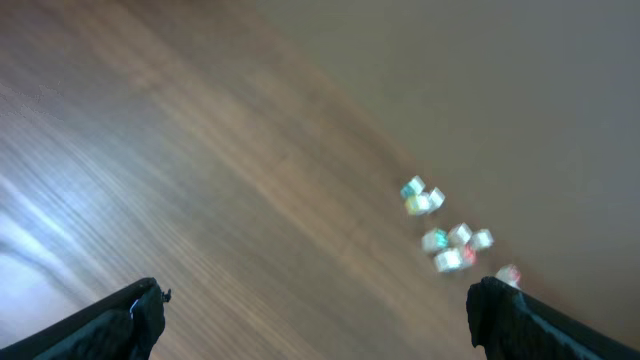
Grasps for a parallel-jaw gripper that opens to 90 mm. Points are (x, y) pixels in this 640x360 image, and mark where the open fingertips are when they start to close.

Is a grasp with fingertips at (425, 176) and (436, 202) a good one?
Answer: No

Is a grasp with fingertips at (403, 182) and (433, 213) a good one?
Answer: Yes

